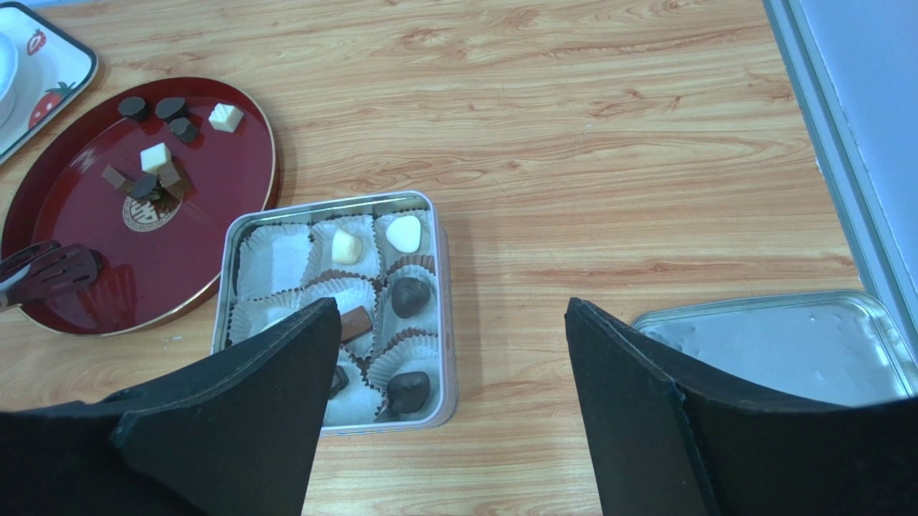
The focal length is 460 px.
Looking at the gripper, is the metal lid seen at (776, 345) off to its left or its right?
Right
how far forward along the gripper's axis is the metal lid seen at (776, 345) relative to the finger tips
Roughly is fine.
0.09 m
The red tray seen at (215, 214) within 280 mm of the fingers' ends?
No
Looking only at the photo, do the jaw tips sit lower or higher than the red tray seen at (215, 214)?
Lower
